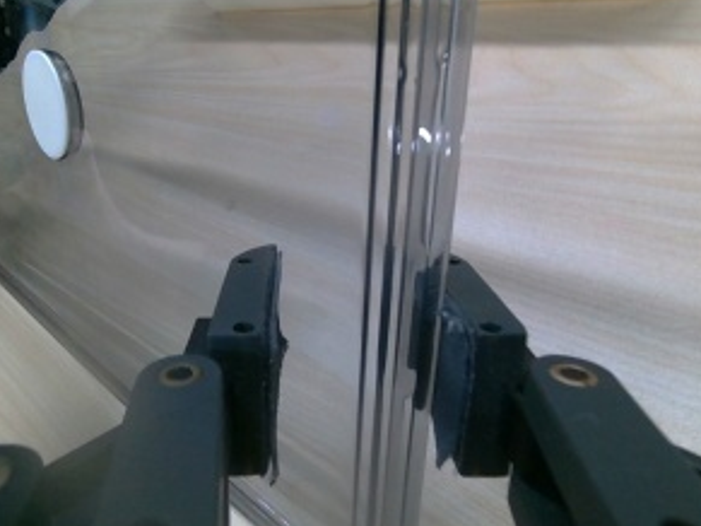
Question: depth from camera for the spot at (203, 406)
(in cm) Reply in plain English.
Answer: Relative to the camera, the spot at (203, 406) sits at a depth of 6.2 cm.

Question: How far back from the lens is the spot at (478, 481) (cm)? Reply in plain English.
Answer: Looking through the camera, the spot at (478, 481) is about 13.9 cm away.

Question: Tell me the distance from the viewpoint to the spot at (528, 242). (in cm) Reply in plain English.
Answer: The spot at (528, 242) lies at roughly 16.8 cm from the camera.

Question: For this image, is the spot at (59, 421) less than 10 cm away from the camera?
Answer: no

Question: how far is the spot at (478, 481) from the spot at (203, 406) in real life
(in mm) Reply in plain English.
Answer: Between the spot at (203, 406) and the spot at (478, 481), the distance is 100 mm.

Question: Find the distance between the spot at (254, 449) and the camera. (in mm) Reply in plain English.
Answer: Relative to the camera, the spot at (254, 449) sits at a depth of 77 mm.

